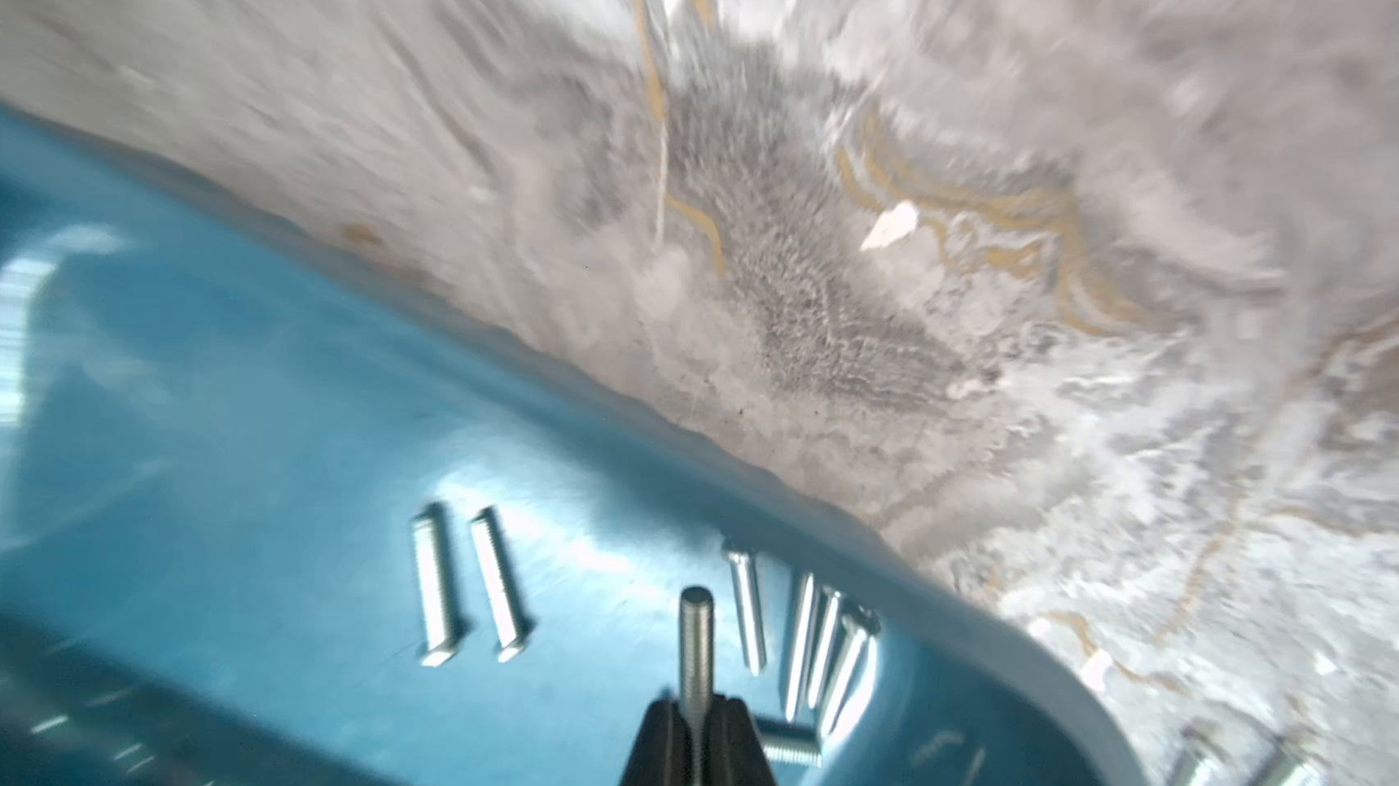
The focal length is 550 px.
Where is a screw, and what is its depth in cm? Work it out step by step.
Position in the image: (512, 627)
Endpoints: (484, 509), (516, 655)
Apparent span = √((516 - 484)² + (655 - 509)²) = 149 px
Real span ≈ 3.6 cm
Depth = focal length × real span / apparent span = 550 × 3.6 / 149 = 13.3 cm
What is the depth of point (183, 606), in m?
0.137
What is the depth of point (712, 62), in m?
0.113
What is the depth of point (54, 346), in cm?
12.2
